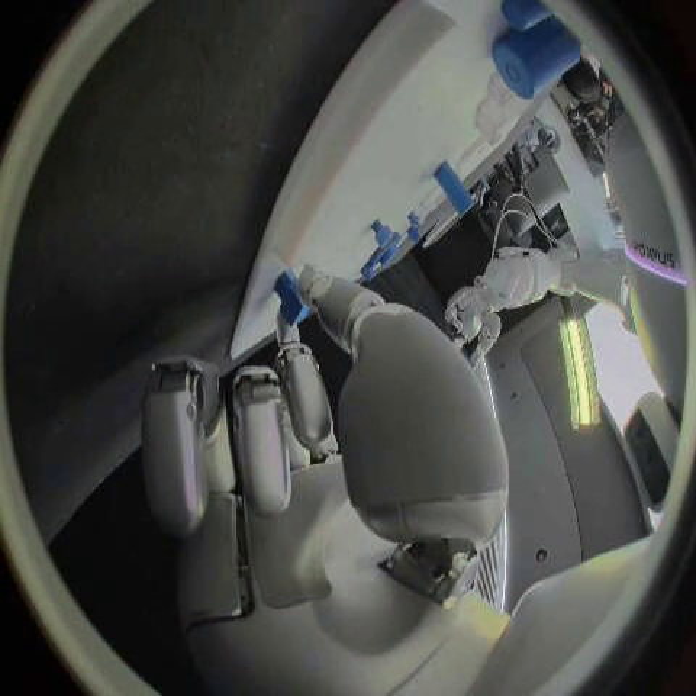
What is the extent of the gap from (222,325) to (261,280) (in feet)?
0.14

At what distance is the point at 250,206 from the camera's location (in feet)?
0.22

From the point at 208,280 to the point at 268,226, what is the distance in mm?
36

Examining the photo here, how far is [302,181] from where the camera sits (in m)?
0.07

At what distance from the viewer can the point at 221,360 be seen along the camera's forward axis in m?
0.16

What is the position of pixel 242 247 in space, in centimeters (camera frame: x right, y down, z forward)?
(-4.8, -3.9, 8.2)

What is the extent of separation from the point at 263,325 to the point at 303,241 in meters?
0.10

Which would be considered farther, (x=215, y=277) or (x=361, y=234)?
(x=361, y=234)

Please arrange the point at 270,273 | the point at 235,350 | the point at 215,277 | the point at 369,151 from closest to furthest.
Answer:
the point at 369,151 < the point at 215,277 < the point at 270,273 < the point at 235,350

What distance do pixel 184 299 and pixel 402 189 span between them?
139 millimetres

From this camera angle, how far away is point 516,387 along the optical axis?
1504mm

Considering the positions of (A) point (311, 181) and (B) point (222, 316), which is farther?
(B) point (222, 316)

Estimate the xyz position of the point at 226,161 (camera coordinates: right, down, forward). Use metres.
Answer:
(-0.037, -0.047, 0.044)

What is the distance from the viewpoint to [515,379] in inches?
62.69

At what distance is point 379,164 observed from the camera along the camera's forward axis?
0.237 ft

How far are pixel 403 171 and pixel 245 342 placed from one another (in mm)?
164

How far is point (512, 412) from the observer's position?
1368 millimetres

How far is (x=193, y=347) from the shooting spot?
0.353ft

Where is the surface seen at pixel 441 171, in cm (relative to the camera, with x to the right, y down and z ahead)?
(7.8, -11.2, 11.8)

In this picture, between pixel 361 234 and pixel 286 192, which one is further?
pixel 361 234

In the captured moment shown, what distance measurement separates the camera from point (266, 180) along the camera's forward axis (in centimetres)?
6.2

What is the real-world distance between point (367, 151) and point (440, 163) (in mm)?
100

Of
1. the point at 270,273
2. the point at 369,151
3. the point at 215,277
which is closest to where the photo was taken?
the point at 369,151
